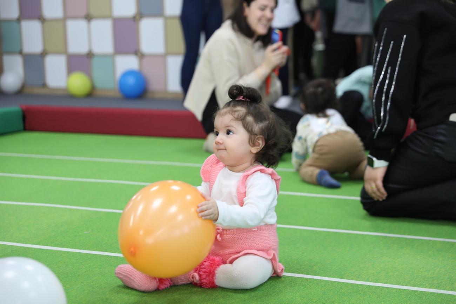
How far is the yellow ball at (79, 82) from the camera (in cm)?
605.1
